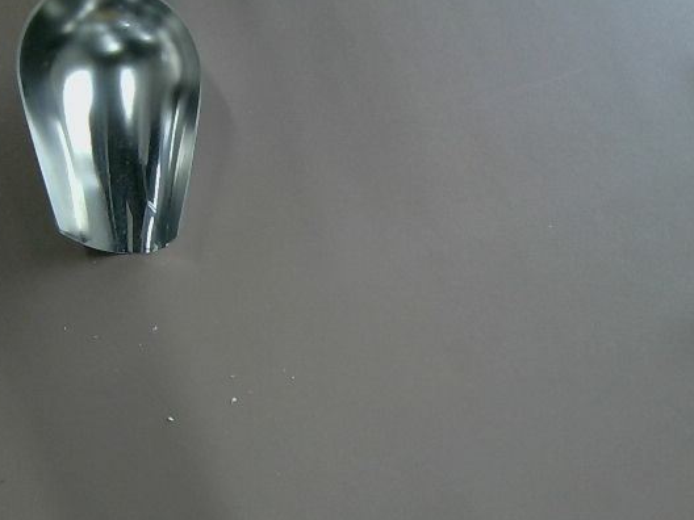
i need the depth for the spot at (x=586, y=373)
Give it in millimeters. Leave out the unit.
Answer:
382
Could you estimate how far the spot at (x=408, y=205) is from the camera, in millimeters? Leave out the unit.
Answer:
373
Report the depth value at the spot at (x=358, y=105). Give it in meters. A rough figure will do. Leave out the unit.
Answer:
0.37
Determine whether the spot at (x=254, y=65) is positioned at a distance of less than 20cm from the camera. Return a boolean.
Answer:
false
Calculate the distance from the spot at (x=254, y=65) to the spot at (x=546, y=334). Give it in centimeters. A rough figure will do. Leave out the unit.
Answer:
24
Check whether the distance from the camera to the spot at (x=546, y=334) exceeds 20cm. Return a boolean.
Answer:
true
